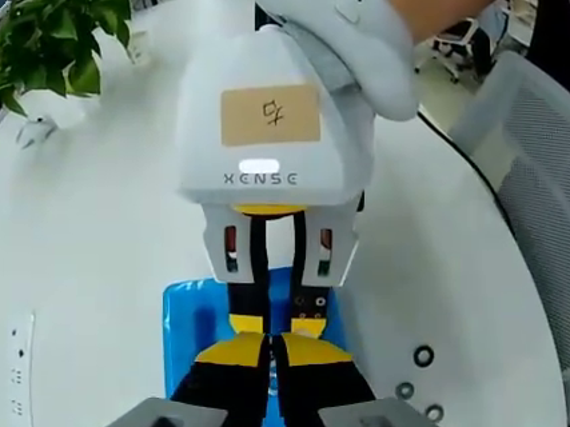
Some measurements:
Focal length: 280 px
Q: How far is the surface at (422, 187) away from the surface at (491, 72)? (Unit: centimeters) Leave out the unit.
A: 19.6
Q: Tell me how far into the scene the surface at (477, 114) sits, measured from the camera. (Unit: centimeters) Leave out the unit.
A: 30.2
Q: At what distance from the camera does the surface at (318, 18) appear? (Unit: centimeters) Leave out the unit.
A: 6.3
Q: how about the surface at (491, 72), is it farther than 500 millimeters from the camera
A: nope
